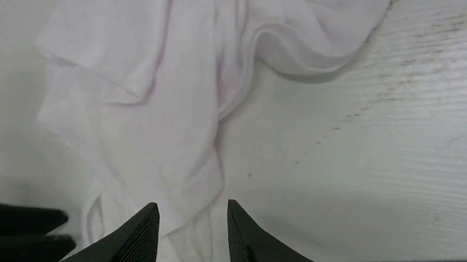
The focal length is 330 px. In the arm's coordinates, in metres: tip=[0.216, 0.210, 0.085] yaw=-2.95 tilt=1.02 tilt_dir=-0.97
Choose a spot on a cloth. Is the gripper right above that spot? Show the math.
Cloth: pixel (150, 46)
Spot straight below the gripper: (253, 198)
Error right in the picture ≈ -0.076 m
Error up in the picture ≈ 0.111 m
Picture right, in the arm's axes = (cos(yaw), sin(yaw)) = (cos(-2.95), sin(-2.95)) = (-0.982, -0.190)
Picture up, in the arm's axes = (-sin(yaw), cos(yaw)) = (0.190, -0.982)
Move = error right · picture right + error up · picture up = -0.076 · (-0.982, -0.190) + 0.111 · (0.190, -0.982) = (0.096, -0.095) m
Target = tip + move = (0.216, 0.210) + (0.096, -0.095) = (0.312, 0.115) m
Length of the move = √(0.096² + (-0.095)²) = 0.135 m
Lined up (within 0.02 m)? 0.135 ≥ 0.02, so no
